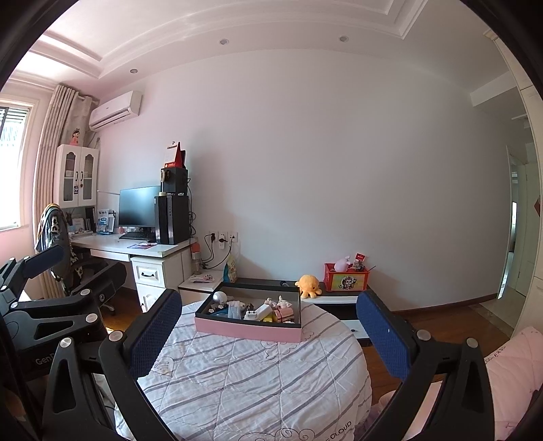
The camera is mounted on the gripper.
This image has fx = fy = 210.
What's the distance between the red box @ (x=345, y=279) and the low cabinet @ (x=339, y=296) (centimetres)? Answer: 14.4 centimetres
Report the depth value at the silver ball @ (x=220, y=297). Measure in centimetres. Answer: 59.9 centimetres
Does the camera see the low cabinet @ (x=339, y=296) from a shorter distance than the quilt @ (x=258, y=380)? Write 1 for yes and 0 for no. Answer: 0
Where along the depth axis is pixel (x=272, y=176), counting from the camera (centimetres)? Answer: 164.6 centimetres
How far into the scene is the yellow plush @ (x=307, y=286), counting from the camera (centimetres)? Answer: 142.1 centimetres
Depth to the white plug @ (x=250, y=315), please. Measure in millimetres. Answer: 520 millimetres
